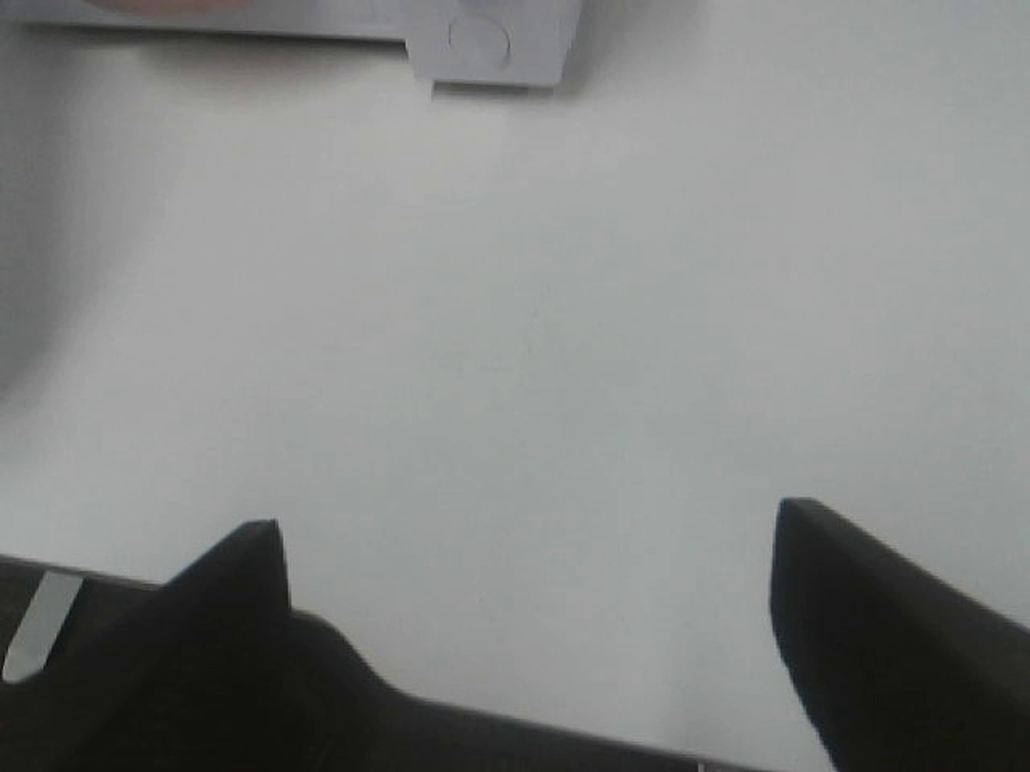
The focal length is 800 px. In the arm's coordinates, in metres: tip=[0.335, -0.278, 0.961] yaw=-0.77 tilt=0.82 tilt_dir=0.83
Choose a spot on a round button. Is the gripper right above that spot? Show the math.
Round button: pixel (480, 41)
Spot straight below the gripper: (520, 686)
Offset right in the image ≈ -0.021 m
Offset up in the image ≈ 0.343 m
Image right, in the arm's axes = (cos(yaw), sin(yaw)) = (cos(-0.77), sin(-0.77)) = (0.718, -0.696)
Image up, in the arm's axes = (-sin(yaw), cos(yaw)) = (0.696, 0.718)
Move = offset right × image right + offset up × image up = -0.021 × (0.718, -0.696) + 0.343 × (0.696, 0.718) = (0.224, 0.261) m
Goal = tip + move = (0.335, -0.278) + (0.224, 0.261) = (0.559, -0.017) m
Length of the move = √(0.224² + 0.261²) = 0.344 m
Lined up (within 0.02 m)? 0.344 ≥ 0.02, so no
